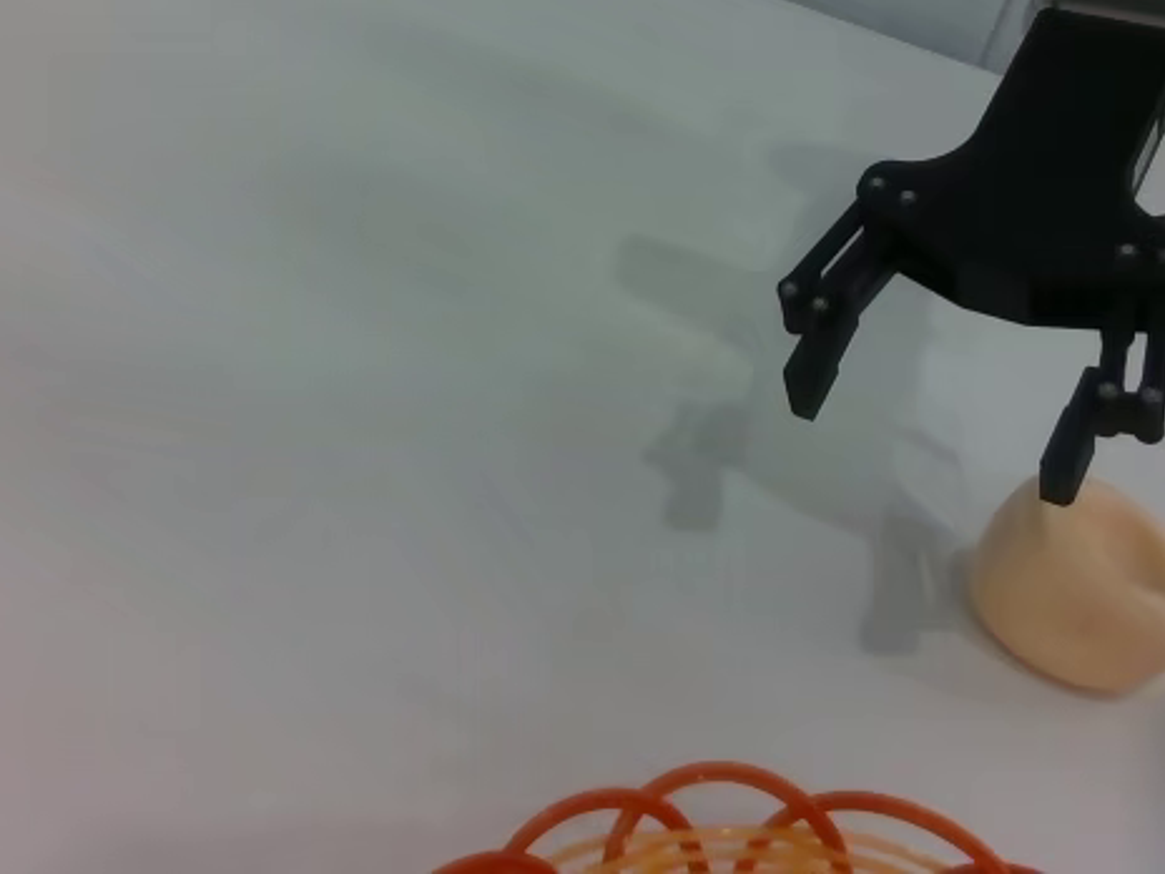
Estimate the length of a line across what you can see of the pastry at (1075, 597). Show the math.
Real size ≈ 5.7 cm
Edges: (1015, 658), (1153, 519)
Size in pixels = √((1153 − 1015)² + (658 − 519)²) = 196 px
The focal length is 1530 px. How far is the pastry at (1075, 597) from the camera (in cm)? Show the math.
Distance from the camera = focal length × real size ÷ size in pixels = 1530 × 5.7 ÷ 196 = 44.5 cm
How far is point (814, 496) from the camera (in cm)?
47.9
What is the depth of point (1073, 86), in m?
0.42
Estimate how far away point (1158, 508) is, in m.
0.53
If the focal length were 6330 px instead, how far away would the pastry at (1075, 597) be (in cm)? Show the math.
Distance from the camera = focal length × real size ÷ size in pixels = 6330 × 5.7 ÷ 196 = 184.1 cm
